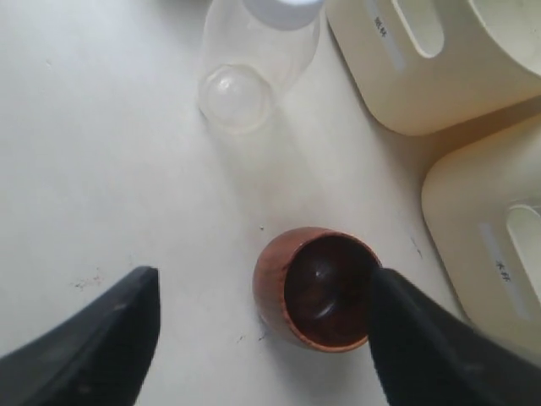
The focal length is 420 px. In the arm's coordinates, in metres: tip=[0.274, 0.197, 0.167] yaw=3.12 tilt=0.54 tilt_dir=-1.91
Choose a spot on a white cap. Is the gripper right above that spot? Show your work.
White cap: pixel (282, 14)
Where the gripper would land: (215, 266)
Gap right in the image ≈ 0.013 m
Gap up in the image ≈ 0.112 m
Image right, in the arm's axes = (cos(yaw), sin(yaw)) = (cos(3.12), sin(3.12)) = (-1.000, 0.022)
Image up, in the arm's axes = (-sin(yaw), cos(yaw)) = (-0.022, -1.000)
Move = gap right × image right + gap up × image up = 0.013 × (-1.000, 0.022) + 0.112 × (-0.022, -1.000) = (-0.015, -0.112) m
New position = tip + move = (0.274, 0.197) + (-0.015, -0.112) = (0.259, 0.085) m
Distance to move = √((-0.015)² + (-0.112)²) = 0.113 m
Lined up (within 0.02 m)? 0.113 ≥ 0.02, so no
